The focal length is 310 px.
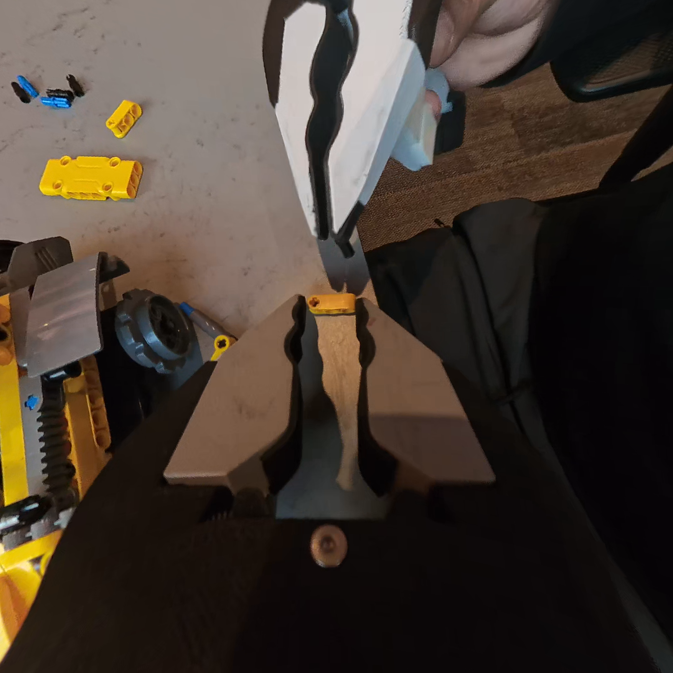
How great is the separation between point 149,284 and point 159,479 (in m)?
0.136

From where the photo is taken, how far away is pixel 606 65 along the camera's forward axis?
0.222m

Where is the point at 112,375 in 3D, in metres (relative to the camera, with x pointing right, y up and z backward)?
(-0.095, -0.016, -0.130)

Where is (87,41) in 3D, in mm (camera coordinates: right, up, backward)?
(-176, 208, -211)

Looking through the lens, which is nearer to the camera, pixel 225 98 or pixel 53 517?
pixel 53 517

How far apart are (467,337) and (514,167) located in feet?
3.038

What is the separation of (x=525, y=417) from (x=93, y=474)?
0.801ft

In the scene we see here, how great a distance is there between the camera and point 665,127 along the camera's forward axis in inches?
13.10

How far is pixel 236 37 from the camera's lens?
7.89 inches

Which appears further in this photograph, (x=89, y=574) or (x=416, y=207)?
(x=416, y=207)

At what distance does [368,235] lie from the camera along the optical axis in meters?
0.902

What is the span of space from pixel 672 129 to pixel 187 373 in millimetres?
529

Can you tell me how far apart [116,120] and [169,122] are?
1.18 inches

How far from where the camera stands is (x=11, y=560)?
80mm

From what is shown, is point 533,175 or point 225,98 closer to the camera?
point 225,98

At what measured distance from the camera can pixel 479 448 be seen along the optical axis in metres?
0.070

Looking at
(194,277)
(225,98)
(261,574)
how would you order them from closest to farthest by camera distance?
(261,574), (194,277), (225,98)

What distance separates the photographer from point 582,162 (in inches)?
35.11

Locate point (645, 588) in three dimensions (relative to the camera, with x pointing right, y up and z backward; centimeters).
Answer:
(17.7, -14.3, -18.2)

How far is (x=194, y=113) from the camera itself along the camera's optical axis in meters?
0.190

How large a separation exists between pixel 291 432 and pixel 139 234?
0.543 ft

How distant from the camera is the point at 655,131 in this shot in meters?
0.342

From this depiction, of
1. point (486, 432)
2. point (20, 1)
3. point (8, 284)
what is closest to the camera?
point (486, 432)
